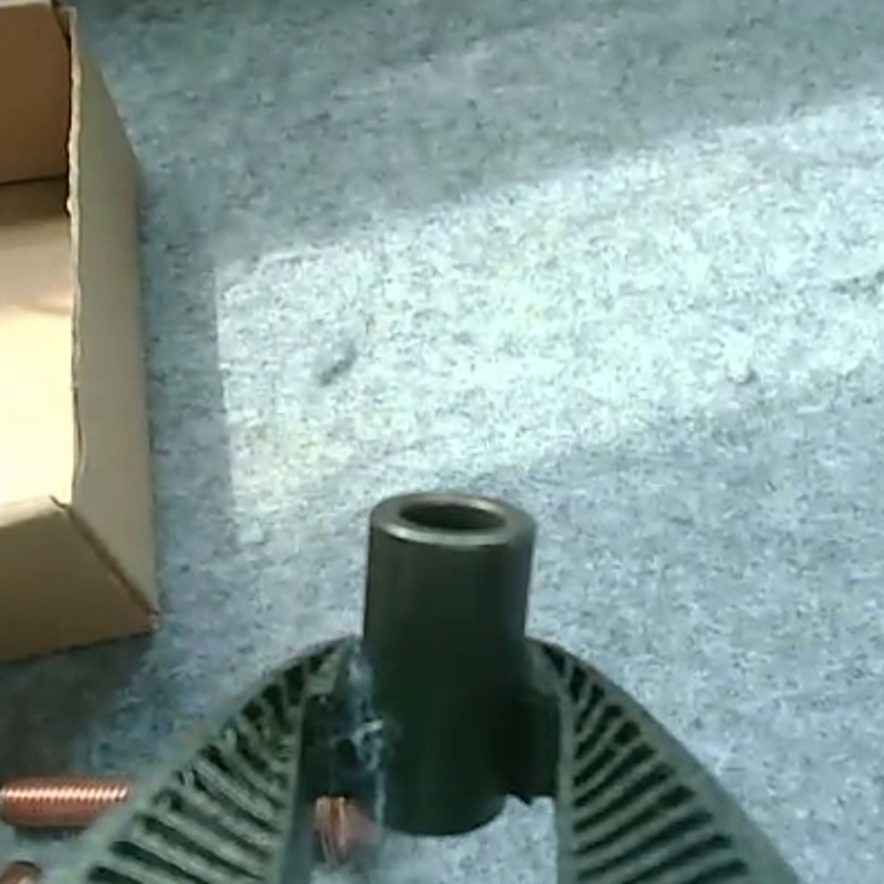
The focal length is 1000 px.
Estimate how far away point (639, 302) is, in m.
0.261
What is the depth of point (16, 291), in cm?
26.7
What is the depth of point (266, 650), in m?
0.215
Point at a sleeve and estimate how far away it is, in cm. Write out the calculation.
Pixel: (452, 652)
Edge pixels: (444, 493), (459, 832)
Apparent size = sqrt((459 - 444)^2 + (832 - 493)^2) = 339 px
Real size ≈ 4.0 cm
Distance from the camera = focal length * real size / apparent size = 1000 * 4.0 / 339 = 11.8 cm
